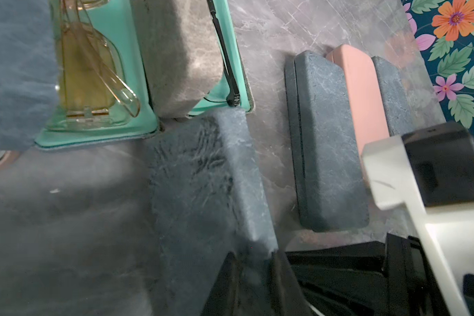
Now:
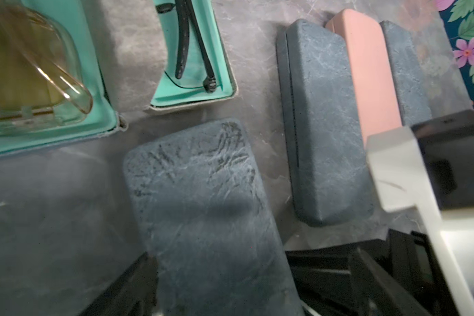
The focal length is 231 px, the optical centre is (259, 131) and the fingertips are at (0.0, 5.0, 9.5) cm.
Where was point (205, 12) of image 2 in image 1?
[229, 39]
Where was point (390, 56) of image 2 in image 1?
[380, 86]
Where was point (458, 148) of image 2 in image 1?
[439, 151]
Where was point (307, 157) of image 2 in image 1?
[313, 168]
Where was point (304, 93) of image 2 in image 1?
[310, 112]
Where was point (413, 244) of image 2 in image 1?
[409, 247]
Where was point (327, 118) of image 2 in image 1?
[329, 136]
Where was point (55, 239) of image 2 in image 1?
[97, 226]
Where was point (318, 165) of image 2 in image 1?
[322, 175]
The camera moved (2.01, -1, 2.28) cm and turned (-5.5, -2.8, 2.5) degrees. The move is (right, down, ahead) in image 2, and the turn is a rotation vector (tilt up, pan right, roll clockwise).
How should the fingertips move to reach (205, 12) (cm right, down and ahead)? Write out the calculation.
Match in image 1: (229, 39)
Lens distortion: small
Corrected for the turn = (229, 39) rotated by (5.5, 2.8, -2.5) degrees = (235, 14)
Parallax in x = 235 - 205 = 30 px
Pixels from centre = 235 - 259 = -24 px
Depth = (focal length * move right - pixels from centre * move ahead) / parallax = (231 * 2.01 - (-24) * 2.28) / 30 = (464.31 - (-54.72)) / 30 = 519.03 / 30 = 17.3 cm
Right of the camera ~ -4.1 cm
Down from the camera ~ -8.3 cm
Offset = (right, down, depth) - fingertips = (-4.1, -8.3, 17.3) - (0.0, 5.0, 9.5) = (-4.1, -13.3, 7.8) cm
Between the fingers? no
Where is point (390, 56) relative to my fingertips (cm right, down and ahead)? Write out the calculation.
Match in image 1: (380, 86)
Lens distortion: small
Corrected for the turn = (380, 86) rotated by (5.5, 2.8, -2.5) degrees = (395, 55)
Parallax in x = 395 - 390 = 5 px, too small to triangulate
Depth by eye ~ 26.6 cm
Right of the camera ~ 15.1 cm
Down from the camera ~ -8.1 cm
Offset = (right, down, depth) - fingertips = (15.1, -8.1, 26.6) - (0.0, 5.0, 9.5) = (15.1, -13.1, 17.1) cm
Between the fingers? no
